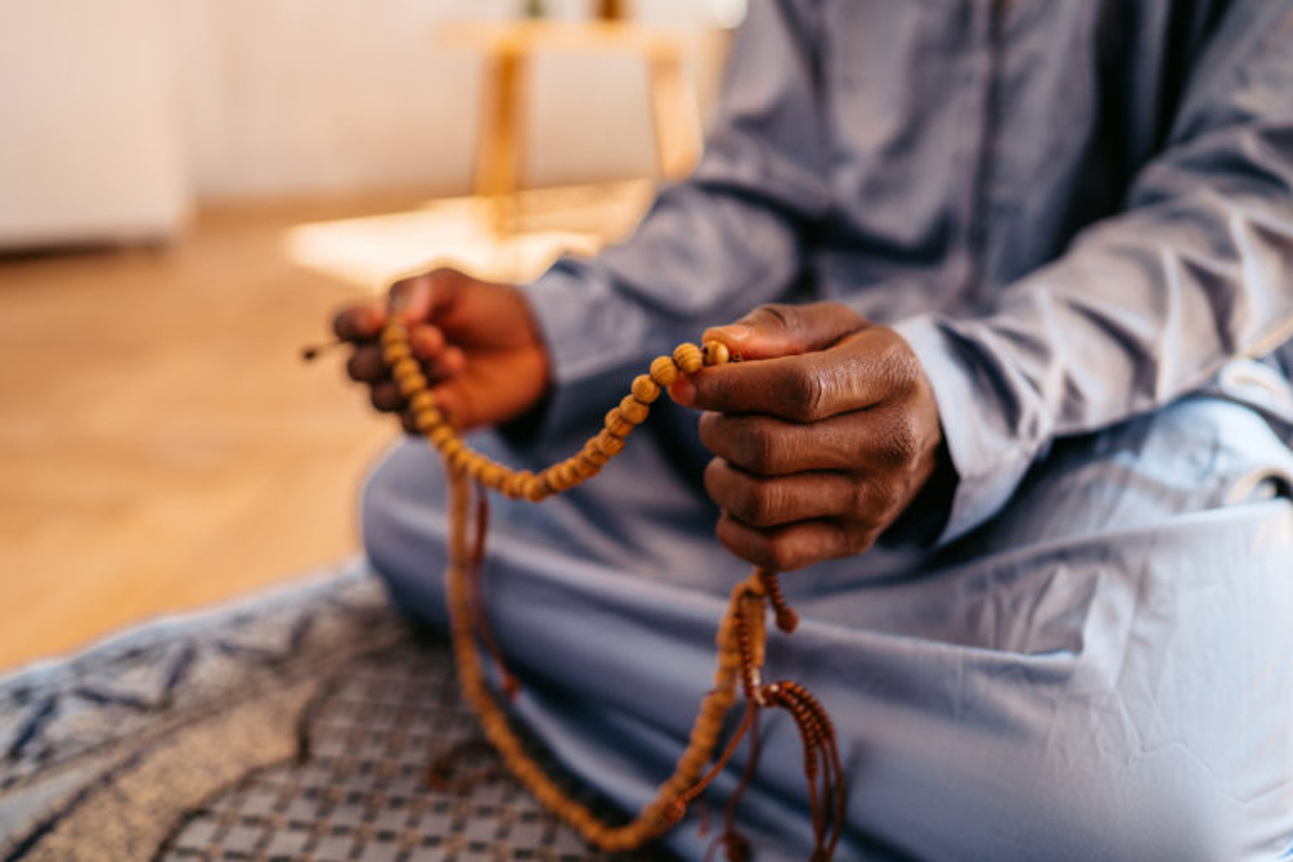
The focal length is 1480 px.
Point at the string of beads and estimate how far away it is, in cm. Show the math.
Pixel: (729, 633)
Edge pixels: (391, 320), (815, 856)
Span in the image = sqrt((815 - 391)^2 + (856 - 320)^2) = 683 px
Actual span ≈ 27.8 cm
Depth = focal length * actual span / span in the image = 1480 * 27.8 / 683 = 60.2 cm
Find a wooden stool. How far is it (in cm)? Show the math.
Pixel: (514, 88)
Edge pixels: (484, 101), (689, 85)
Span in the image = sqrt((689 - 484)^2 + (101 - 85)^2) = 206 px
Actual span ≈ 29.9 cm
Depth = focal length * actual span / span in the image = 1480 * 29.9 / 206 = 214.8 cm
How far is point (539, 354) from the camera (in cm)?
72.1
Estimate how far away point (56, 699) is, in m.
0.779
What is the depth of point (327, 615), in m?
0.879
